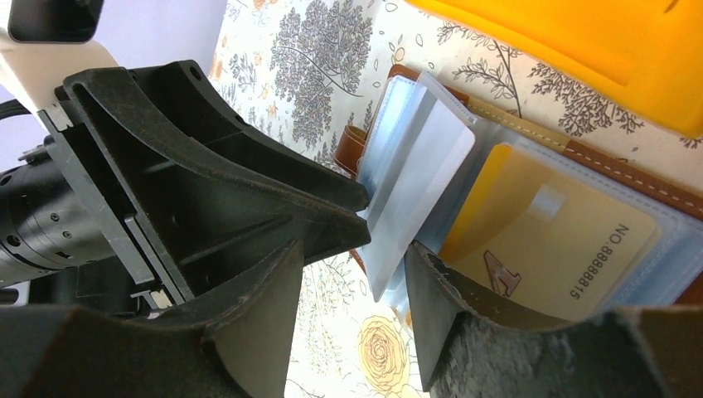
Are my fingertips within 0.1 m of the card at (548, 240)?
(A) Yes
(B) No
(A) Yes
